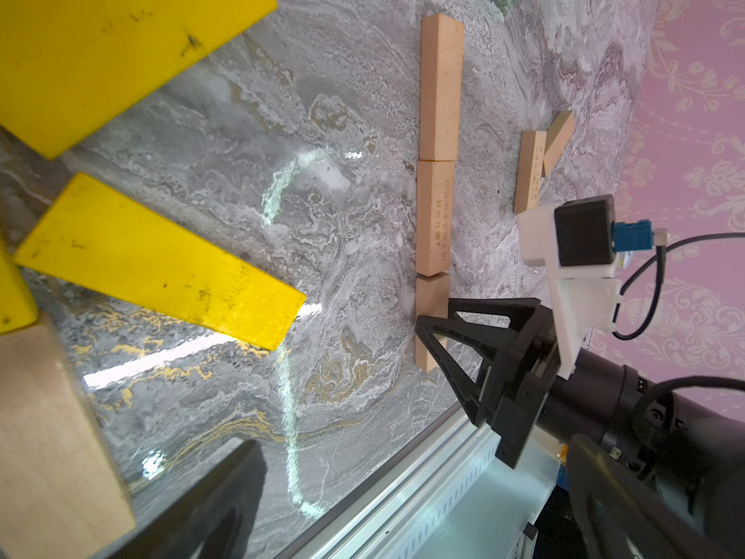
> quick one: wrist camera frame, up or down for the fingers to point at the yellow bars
up
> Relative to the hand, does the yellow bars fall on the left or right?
left
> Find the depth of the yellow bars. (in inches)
4.4 inches
